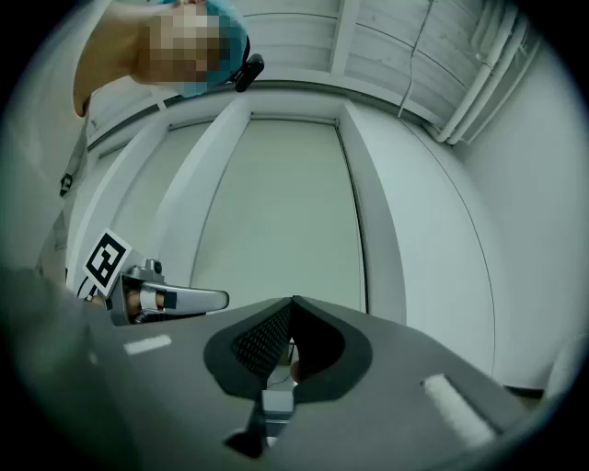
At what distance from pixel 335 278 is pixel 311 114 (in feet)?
4.17

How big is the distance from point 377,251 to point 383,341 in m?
0.58

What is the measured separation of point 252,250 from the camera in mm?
560

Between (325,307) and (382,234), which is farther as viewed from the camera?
(382,234)

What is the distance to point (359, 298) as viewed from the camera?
511mm

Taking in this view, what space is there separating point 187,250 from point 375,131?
4.033 feet

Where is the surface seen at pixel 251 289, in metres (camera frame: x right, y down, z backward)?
(-0.166, 0.217, -0.498)

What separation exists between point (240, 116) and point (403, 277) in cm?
133.8

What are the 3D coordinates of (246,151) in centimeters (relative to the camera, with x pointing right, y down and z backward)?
(-32.2, -53.6, -81.3)

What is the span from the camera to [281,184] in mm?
709

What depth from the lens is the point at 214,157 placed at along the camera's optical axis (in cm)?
63.4

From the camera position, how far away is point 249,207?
642 millimetres

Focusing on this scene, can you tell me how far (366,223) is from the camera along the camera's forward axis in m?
0.63

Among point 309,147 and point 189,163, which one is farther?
point 309,147

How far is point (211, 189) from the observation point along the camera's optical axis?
63.5 cm

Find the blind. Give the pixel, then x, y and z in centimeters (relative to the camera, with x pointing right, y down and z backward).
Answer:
[276, 212], at (-8.6, -9.1, -63.7)

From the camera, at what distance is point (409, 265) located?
14.58 inches

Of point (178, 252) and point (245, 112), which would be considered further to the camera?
point (245, 112)
